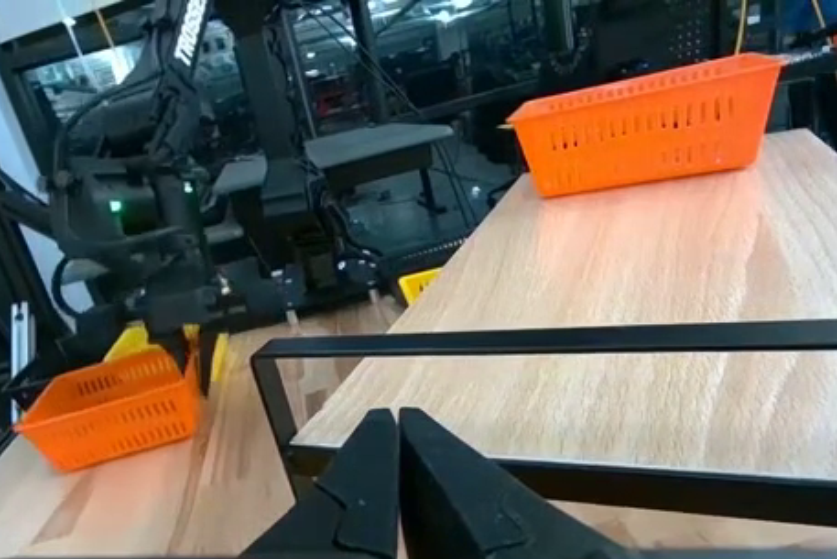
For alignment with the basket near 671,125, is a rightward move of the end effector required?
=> Yes
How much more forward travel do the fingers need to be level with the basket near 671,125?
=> 0.310 m in the pointing direction.
